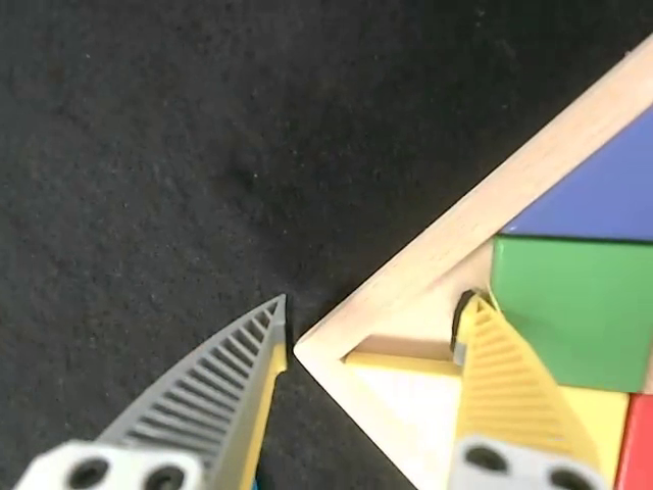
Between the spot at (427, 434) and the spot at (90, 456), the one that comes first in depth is the spot at (90, 456).
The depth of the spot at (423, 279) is 12.7 centimeters.
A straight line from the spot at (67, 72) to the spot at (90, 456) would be 11.0 centimeters long.
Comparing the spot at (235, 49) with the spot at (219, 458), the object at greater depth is the spot at (235, 49).
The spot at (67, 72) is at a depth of 13.5 centimeters.
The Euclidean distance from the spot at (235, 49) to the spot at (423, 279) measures 8.1 centimeters.
